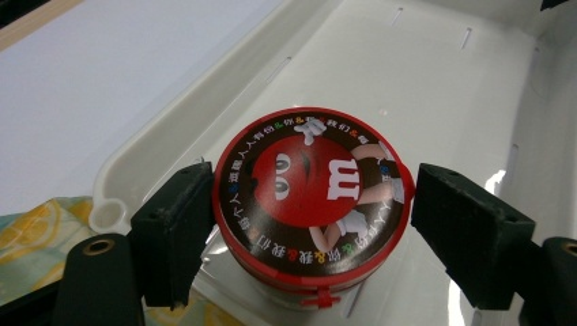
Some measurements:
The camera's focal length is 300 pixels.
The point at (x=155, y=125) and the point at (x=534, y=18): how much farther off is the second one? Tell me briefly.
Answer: by 9 centimetres
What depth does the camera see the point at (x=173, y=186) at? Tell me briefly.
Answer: Looks like 8 centimetres.
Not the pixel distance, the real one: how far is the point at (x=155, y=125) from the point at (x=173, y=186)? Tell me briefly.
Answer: Around 10 centimetres, point to point.
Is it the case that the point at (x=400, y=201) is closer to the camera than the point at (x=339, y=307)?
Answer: yep
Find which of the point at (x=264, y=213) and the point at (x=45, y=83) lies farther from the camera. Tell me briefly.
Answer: The point at (x=45, y=83) is further.
